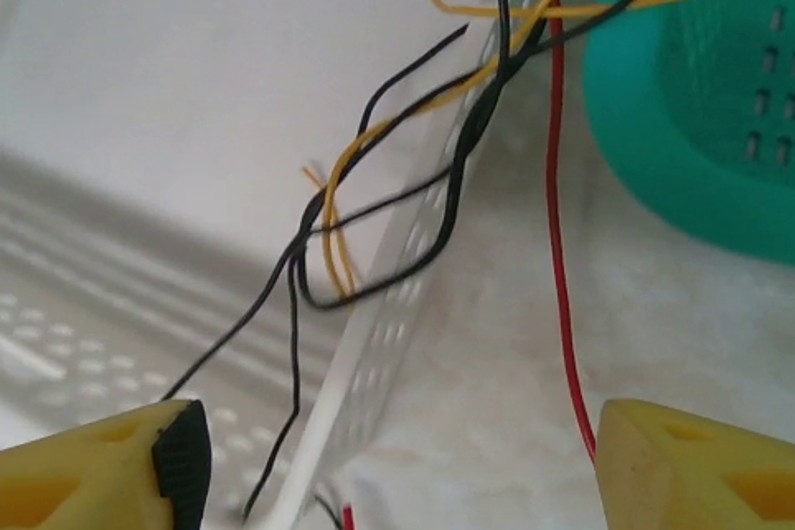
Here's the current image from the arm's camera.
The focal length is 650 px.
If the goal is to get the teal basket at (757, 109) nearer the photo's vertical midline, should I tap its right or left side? Right.
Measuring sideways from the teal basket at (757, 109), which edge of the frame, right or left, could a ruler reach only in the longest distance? Left.
